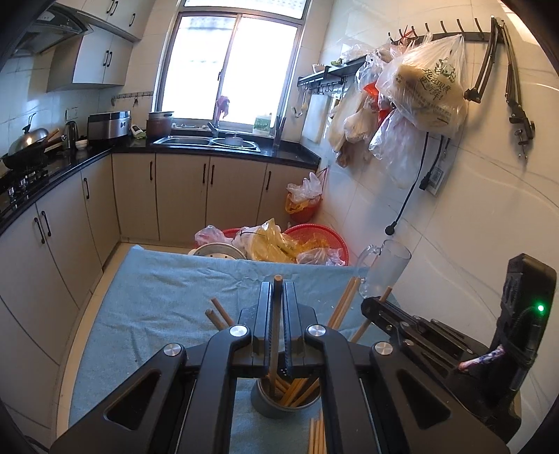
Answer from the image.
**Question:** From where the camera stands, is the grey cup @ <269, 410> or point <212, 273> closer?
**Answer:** The grey cup @ <269, 410>

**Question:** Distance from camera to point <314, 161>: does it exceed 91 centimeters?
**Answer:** Yes

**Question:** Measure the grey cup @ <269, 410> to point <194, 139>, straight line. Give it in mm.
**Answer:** 1645 millimeters

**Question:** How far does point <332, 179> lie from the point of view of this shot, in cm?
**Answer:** 118.9 centimeters

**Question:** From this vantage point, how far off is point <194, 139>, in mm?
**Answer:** 1421 millimeters

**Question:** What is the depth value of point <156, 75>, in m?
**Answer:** 1.231 meters

